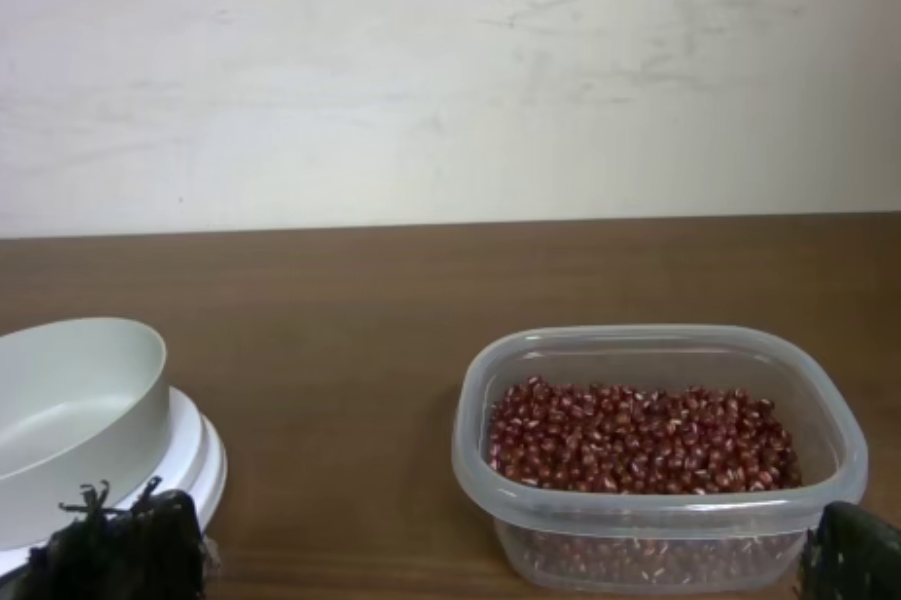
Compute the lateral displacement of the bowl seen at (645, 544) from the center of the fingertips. From here, 49 mm to the right.
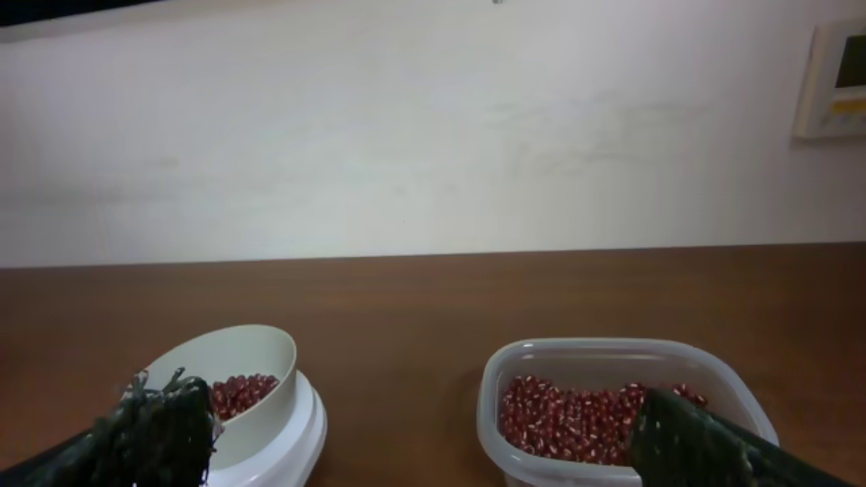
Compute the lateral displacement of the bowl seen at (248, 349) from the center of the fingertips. From here, 154 mm to the left.
